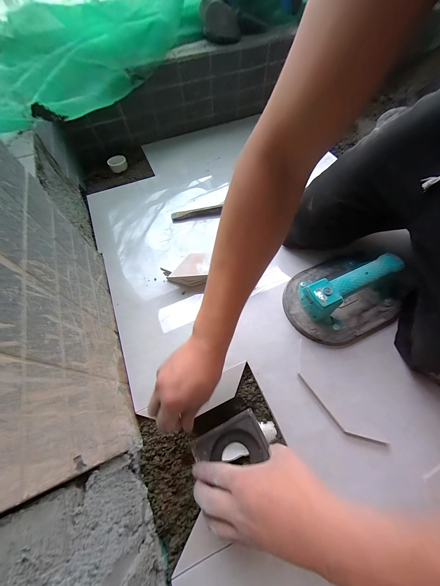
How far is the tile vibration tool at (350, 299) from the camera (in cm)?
39.7
